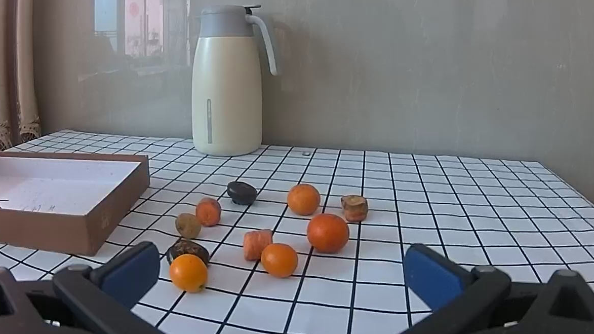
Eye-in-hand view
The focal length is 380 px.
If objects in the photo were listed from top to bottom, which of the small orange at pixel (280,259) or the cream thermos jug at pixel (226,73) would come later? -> the small orange
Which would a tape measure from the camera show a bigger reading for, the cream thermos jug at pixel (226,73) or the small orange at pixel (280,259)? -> the cream thermos jug
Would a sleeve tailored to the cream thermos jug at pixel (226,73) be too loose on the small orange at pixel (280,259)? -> yes
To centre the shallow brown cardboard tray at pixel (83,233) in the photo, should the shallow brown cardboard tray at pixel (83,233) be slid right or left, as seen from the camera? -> right
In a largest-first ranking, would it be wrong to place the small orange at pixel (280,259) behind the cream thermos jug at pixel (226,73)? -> no
